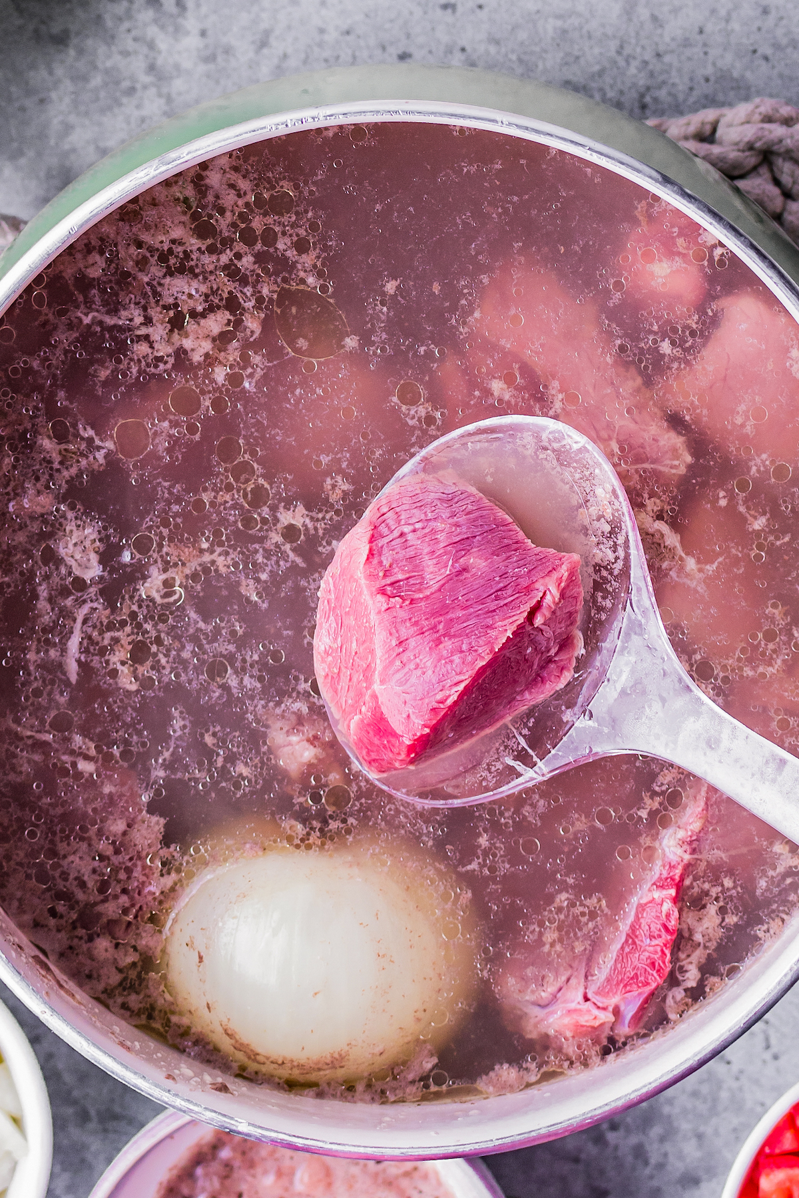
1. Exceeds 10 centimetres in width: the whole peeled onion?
no
